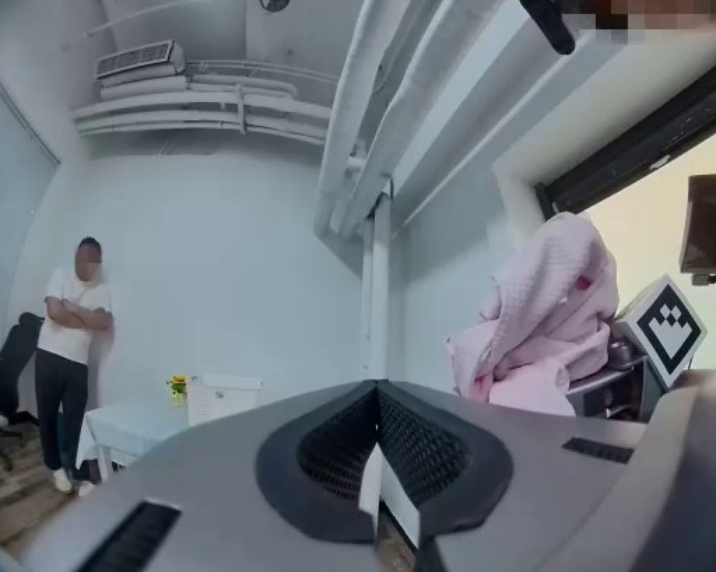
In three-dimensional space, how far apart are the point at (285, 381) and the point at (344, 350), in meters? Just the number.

0.422

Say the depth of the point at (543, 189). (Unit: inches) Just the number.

21.5

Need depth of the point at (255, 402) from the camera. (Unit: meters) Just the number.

0.857

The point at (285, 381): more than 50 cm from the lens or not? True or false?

True.

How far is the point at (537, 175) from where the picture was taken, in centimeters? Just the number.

52.8

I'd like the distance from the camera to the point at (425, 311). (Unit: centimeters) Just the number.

96.0

